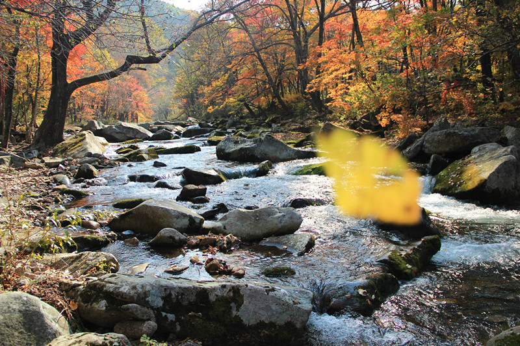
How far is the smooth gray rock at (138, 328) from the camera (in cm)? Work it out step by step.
Endpoints: (113, 328), (155, 331)
Physical size ≈ 32.4 cm
Size in pixels = √((155 - 113)² + (331 - 328)²) = 42 px
Focal length ≈ 300 px
Distance = focal length × physical size / size in pixels = 300 × 32.4 / 42 = 231.4 cm
